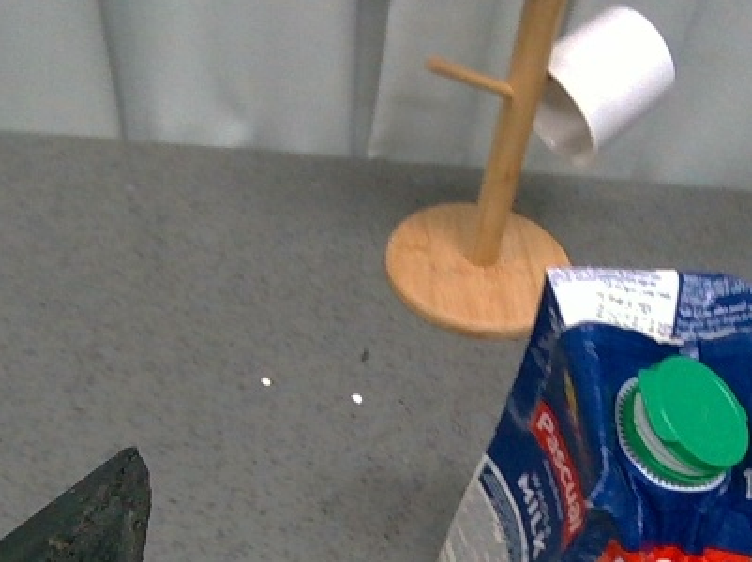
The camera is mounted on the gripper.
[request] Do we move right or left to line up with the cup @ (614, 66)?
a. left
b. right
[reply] b
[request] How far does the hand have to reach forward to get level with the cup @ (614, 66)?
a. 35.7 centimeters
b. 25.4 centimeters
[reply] a
